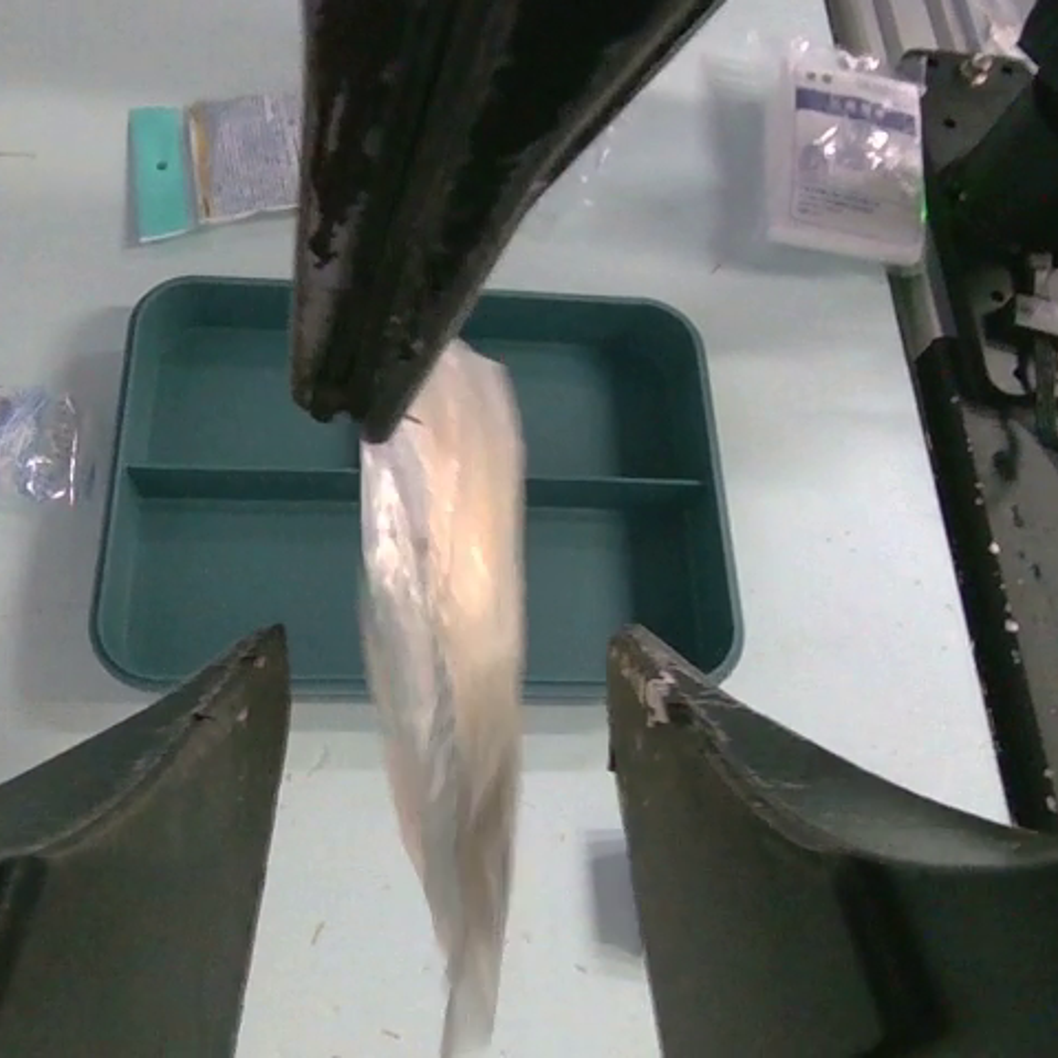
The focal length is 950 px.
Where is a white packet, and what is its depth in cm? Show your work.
Location: (444, 474)
Opposite edges: (373, 698), (519, 698)
Size in the image = 519 − 373 = 146 px
True size ≈ 1.9 cm
Depth = focal length × true size ÷ size in the image = 950 × 1.9 ÷ 146 = 12.4 cm
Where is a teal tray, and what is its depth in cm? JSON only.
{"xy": [230, 560], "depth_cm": 33.9}
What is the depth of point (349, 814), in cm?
31.1
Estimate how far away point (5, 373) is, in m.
0.359
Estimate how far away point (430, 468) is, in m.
0.125
